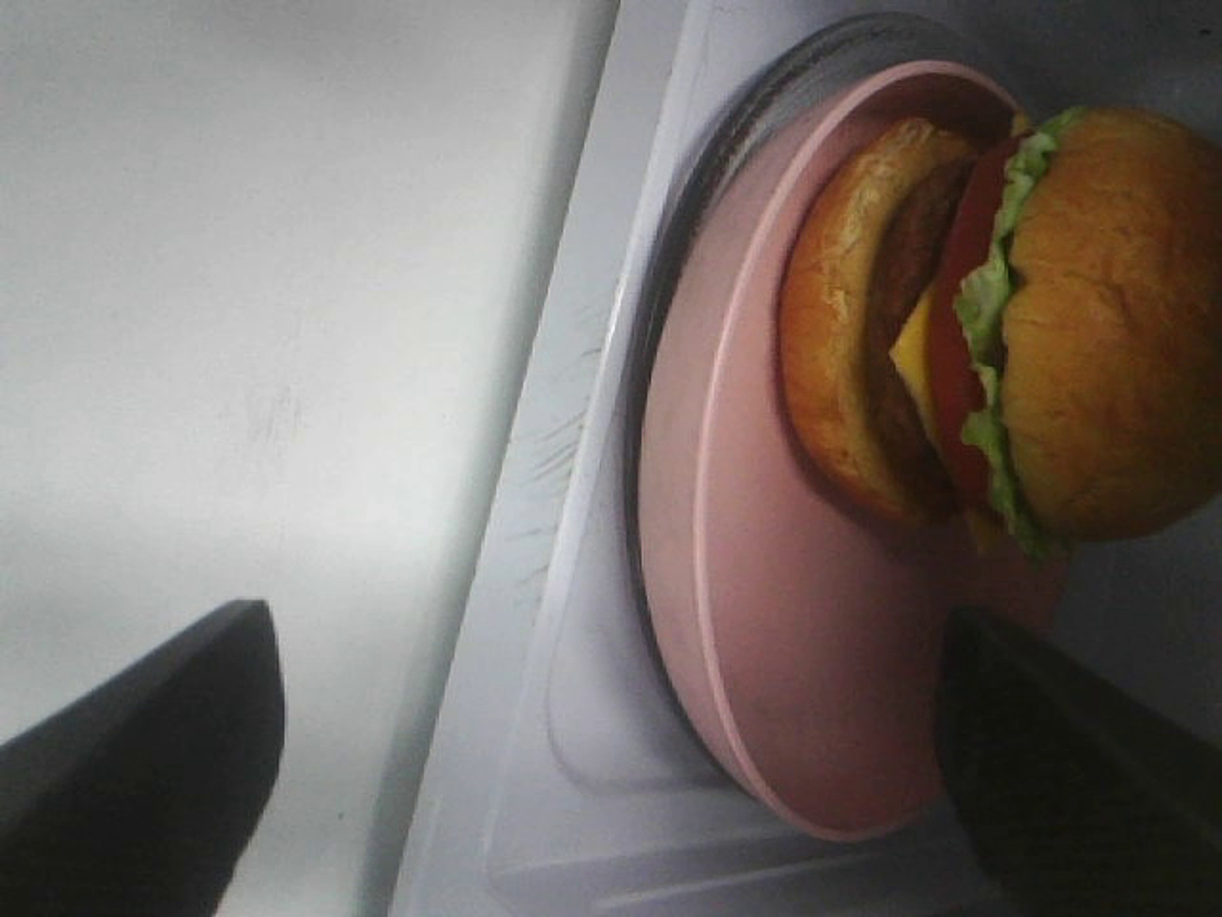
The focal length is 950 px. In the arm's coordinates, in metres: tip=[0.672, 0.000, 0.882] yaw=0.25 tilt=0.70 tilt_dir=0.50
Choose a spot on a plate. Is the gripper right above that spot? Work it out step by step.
Plate: pixel (764, 631)
Spot straight below the gripper: (241, 467)
Error right in the picture ≈ 0.121 m
Error up in the picture ≈ -0.056 m
Picture right, in the arm's axes = (cos(yaw), sin(yaw)) = (cos(0.25), sin(0.25)) = (0.969, 0.247)
Picture up, in the arm's axes = (-sin(yaw), cos(yaw)) = (-0.247, 0.969)
Move = error right * picture right + error up * picture up = 0.121 * (0.969, 0.247) + (-0.056) * (-0.247, 0.969) = (0.131, -0.024) m
New position = tip + move = (0.672, 0.000) + (0.131, -0.024) = (0.803, -0.024) m
Distance to move = sqrt(0.131^2 + (-0.024)^2) = 0.133 m
Lined up (within 0.02 m)? 0.133 >= 0.02, so no
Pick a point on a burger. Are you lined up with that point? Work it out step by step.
Burger: pixel (1070, 325)
Spot straight below the gripper: (241, 467)
Error right in the picture ≈ 0.127 m
Error up in the picture ≈ 0.035 m
Picture right, in the arm's axes = (cos(yaw), sin(yaw)) = (cos(0.25), sin(0.25)) = (0.969, 0.247)
Picture up, in the arm's axes = (-sin(yaw), cos(yaw)) = (-0.247, 0.969)
Move = error right * picture right + error up * picture up = 0.127 * (0.969, 0.247) + 0.035 * (-0.247, 0.969) = (0.114, 0.065) m
New position = tip + move = (0.672, 0.000) + (0.114, 0.065) = (0.786, 0.065) m
Distance to move = sqrt(0.114^2 + 0.065^2) = 0.131 m
Lined up (within 0.02 m)? 0.131 >= 0.02, so no
